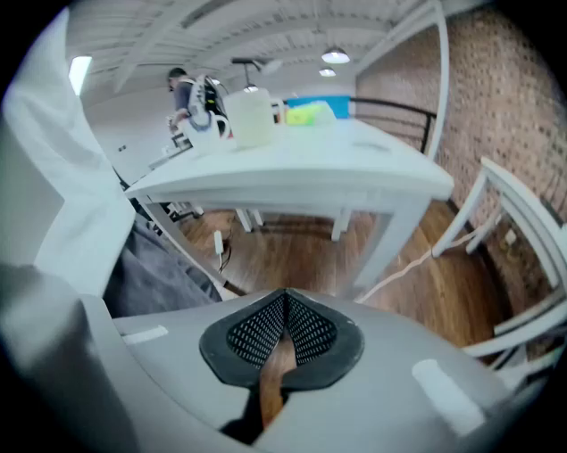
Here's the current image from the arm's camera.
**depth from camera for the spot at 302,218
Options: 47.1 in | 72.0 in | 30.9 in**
47.1 in

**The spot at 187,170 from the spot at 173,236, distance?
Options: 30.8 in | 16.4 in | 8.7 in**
16.4 in

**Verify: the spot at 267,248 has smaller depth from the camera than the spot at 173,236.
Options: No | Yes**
No

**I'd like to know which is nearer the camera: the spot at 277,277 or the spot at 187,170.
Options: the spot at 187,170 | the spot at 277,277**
the spot at 187,170

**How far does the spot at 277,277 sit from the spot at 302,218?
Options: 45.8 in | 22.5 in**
22.5 in

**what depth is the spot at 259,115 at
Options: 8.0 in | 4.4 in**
8.0 in

